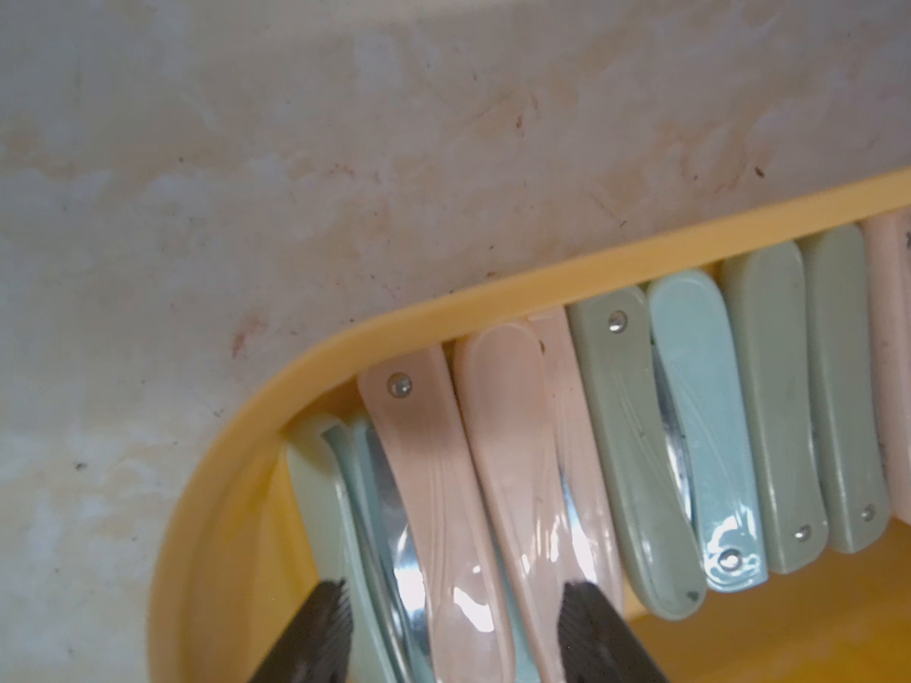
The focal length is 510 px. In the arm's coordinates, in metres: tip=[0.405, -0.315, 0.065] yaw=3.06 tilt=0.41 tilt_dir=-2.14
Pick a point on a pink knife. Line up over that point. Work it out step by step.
Pink knife: at (445, 497)
Where the gripper would land: (415, 523)
Gap right in the picture ≈ 0.008 m
Gap up in the picture ≈ 0.005 m
Picture right, in the arm's axes = (cos(yaw), sin(yaw)) = (cos(3.06), sin(3.06)) = (-0.997, 0.082)
Picture up, in the arm's axes = (-sin(yaw), cos(yaw)) = (-0.082, -0.997)
Move = gap right * picture right + gap up * picture up = 0.008 * (-0.997, 0.082) + 0.005 * (-0.082, -0.997) = (-0.008, -0.004) m
New position = tip + move = (0.405, -0.315) + (-0.008, -0.004) = (0.397, -0.319) m
Length of the move = sqrt((-0.008)^2 + (-0.004)^2) = 0.009 m
Lined up before moving (within 0.02 m)? 0.009 < 0.02, so yes
